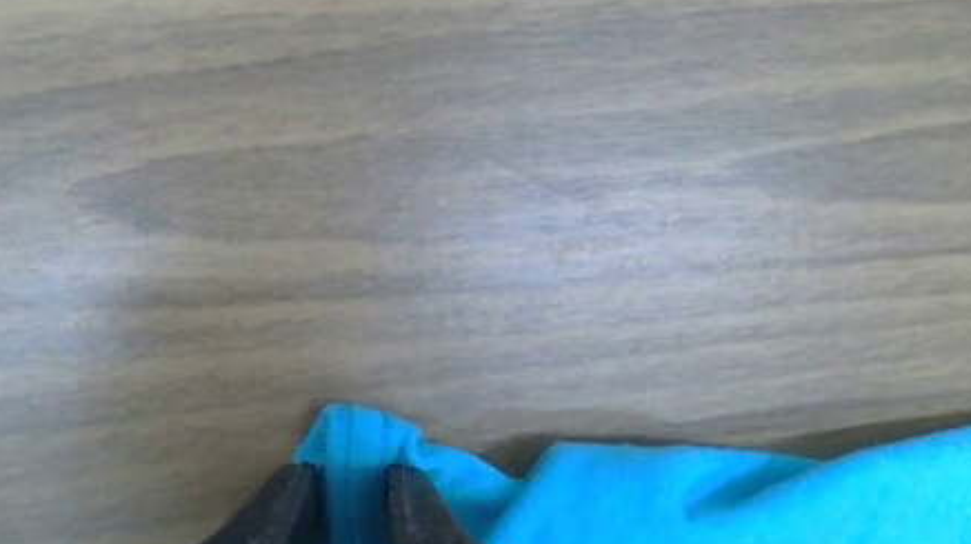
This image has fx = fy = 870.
Q: Which direction, left or right, aligns the end effector with the turquoise cloth at pixel (961, 525)?
A: right
